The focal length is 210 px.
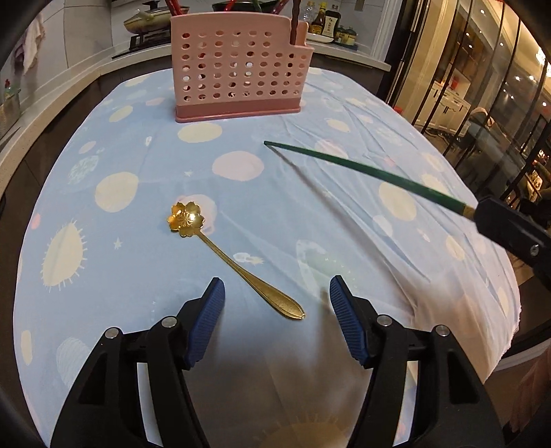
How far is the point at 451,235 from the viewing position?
7.44 inches

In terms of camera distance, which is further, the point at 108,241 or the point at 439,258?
the point at 439,258

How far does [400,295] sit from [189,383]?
16.1 cm

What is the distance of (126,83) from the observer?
0.33 metres

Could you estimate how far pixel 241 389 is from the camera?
0.09 metres

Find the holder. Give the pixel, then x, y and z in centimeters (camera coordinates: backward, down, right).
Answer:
[238, 75], at (-21.1, -18.1, -4.6)

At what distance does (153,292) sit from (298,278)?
0.323 ft

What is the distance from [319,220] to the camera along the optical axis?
6.74 inches

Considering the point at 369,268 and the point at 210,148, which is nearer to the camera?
the point at 369,268

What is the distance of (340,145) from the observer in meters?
0.25

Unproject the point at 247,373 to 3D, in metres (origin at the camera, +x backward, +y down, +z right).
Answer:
(-0.100, 0.086, -0.017)

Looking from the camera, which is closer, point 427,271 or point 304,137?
point 427,271

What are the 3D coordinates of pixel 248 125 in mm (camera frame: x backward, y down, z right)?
(-244, -124, -35)

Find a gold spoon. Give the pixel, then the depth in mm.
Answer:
(227, 258), 141 mm

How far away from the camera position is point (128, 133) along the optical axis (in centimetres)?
21.4

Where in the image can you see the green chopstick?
(362, 168)

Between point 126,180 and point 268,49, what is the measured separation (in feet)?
0.71

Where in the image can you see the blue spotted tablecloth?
(103, 241)

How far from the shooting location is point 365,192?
0.20m

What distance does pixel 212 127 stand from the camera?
234mm

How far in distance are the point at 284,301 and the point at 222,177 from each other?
0.388 feet
